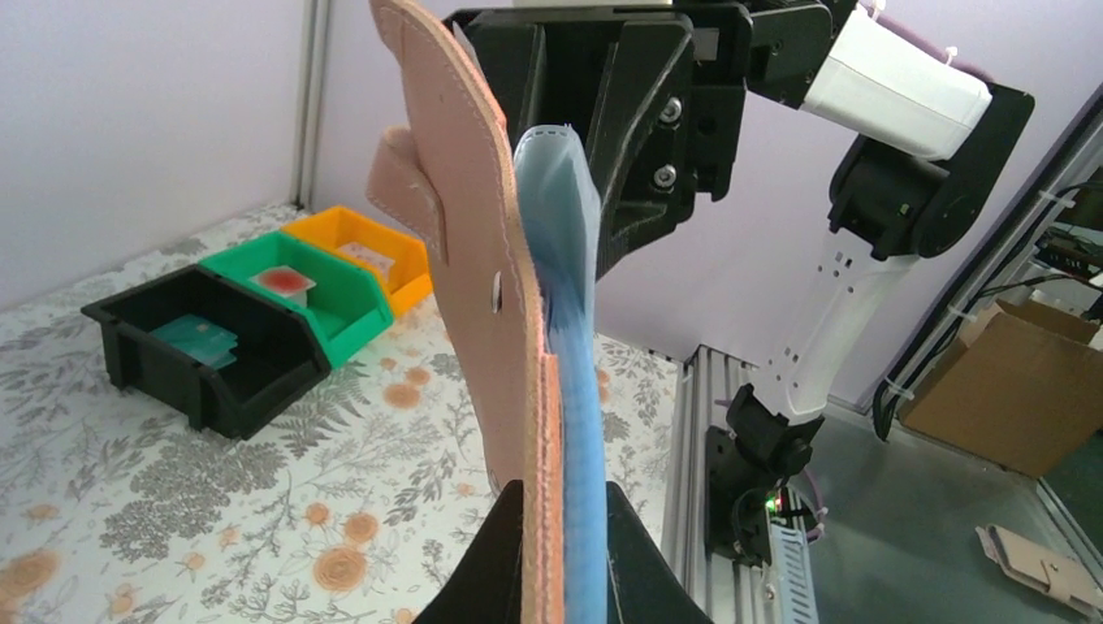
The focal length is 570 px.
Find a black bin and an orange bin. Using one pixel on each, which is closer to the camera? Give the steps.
Black bin: pixel (200, 389), depth ≈ 48.6 cm
Orange bin: pixel (338, 230), depth ≈ 79.1 cm
Depths: 48.6 < 79.1
Closer to the camera: black bin
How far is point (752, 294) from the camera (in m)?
0.88
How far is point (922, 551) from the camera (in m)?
0.67
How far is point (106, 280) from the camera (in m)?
0.64
